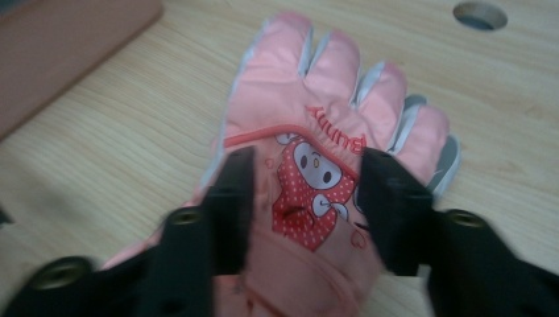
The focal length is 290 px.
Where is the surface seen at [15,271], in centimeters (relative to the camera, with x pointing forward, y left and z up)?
(17.6, 16.3, -7.0)

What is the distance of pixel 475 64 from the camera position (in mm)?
249

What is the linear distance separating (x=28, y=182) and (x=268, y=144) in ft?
0.638

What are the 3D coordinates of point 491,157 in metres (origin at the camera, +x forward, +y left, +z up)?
(0.202, -0.150, 0.000)

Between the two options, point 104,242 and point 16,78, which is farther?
point 16,78

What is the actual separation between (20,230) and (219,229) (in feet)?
0.647

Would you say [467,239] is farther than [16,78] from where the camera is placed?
No

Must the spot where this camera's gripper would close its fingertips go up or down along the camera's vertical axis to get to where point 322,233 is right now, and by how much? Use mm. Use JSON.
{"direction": "down", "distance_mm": 26}

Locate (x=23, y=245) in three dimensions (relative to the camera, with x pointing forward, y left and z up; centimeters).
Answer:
(18.4, 16.6, -5.6)

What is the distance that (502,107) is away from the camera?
224mm

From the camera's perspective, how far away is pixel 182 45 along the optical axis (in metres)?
0.279

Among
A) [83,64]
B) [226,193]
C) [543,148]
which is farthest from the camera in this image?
[83,64]

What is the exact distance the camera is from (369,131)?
0.145 meters

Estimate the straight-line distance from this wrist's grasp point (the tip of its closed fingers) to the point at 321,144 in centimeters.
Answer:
2.9

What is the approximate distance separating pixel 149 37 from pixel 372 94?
0.790ft

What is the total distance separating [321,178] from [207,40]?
0.699 feet

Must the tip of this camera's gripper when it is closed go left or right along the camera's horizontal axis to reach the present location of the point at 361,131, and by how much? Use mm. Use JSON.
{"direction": "right", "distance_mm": 32}

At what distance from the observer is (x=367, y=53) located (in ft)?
0.859

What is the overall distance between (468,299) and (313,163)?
3.54 inches

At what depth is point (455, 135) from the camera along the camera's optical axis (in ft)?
0.697

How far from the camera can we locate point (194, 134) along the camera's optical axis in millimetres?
223

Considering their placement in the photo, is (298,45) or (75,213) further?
(75,213)

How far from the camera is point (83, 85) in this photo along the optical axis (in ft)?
0.843

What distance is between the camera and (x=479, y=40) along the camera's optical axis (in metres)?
0.265

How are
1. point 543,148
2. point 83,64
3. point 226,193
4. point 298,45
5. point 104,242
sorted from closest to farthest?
point 226,193
point 298,45
point 104,242
point 543,148
point 83,64

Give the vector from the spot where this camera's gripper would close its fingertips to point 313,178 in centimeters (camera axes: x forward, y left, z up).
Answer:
(2.2, -0.7, -0.3)

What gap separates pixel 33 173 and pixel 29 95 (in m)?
0.066
